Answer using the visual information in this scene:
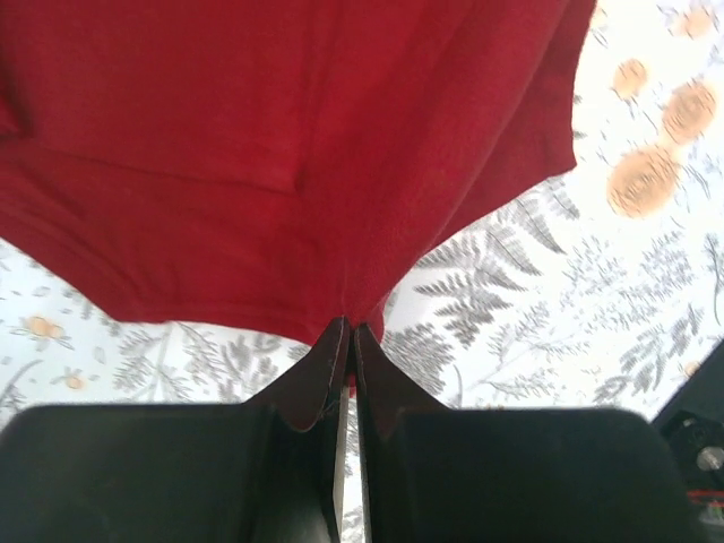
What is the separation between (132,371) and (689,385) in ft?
1.21

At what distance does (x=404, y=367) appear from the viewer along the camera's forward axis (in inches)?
11.27

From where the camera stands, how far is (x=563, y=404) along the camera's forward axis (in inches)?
11.81

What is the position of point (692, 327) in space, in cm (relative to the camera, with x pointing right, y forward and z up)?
(21.9, 28.2, -3.3)

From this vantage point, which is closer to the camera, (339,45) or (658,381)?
(339,45)

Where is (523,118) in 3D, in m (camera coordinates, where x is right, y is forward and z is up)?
(0.087, 0.226, 0.081)

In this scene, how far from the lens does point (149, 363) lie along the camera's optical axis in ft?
0.92

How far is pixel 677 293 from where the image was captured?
27.3 centimetres

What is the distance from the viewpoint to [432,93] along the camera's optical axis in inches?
7.91

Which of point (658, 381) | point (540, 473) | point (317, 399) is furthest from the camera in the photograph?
point (658, 381)

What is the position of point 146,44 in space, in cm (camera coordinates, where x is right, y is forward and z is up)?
(-10.1, 21.4, 11.3)

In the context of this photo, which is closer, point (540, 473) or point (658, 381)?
point (540, 473)

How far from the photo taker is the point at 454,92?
197 millimetres

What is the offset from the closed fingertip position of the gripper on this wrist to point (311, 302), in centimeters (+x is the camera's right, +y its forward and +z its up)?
(-2.2, 10.7, 0.2)

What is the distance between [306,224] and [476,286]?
0.357ft

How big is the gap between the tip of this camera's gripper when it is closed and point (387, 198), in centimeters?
8.0

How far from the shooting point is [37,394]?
28.6cm

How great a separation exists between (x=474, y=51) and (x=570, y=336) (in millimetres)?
184

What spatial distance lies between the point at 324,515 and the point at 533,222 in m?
0.23

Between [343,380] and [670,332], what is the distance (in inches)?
11.06

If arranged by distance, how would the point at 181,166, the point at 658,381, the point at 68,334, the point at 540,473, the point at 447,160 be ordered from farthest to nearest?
the point at 658,381 → the point at 68,334 → the point at 181,166 → the point at 447,160 → the point at 540,473

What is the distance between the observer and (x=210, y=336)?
0.901 ft

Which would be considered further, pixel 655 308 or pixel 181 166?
pixel 655 308

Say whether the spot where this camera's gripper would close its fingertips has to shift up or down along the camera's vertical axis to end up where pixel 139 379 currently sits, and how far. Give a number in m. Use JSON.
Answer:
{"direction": "down", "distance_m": 0.049}

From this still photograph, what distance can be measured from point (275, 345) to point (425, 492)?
255 millimetres

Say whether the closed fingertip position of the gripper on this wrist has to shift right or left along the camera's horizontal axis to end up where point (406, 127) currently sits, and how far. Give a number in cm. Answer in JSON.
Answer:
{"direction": "right", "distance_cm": 2.6}

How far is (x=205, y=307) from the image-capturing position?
26.1 cm
